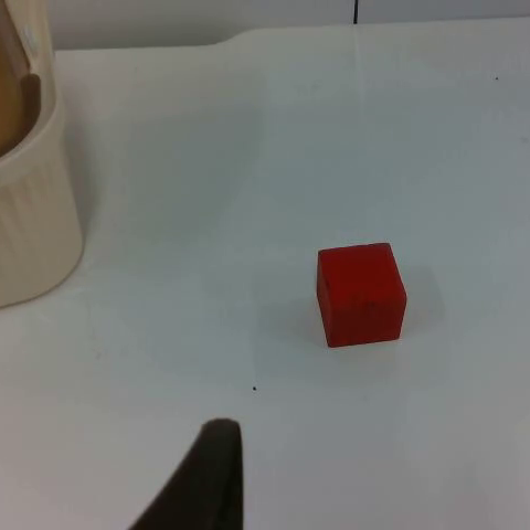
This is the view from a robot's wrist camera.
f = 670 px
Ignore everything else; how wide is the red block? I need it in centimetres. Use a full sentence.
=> A grasp on the red block requires a jaw opening of about 6.0 cm.
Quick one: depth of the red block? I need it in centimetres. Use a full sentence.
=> Seen from the camera, the red block lies at a depth of 42.7 cm.
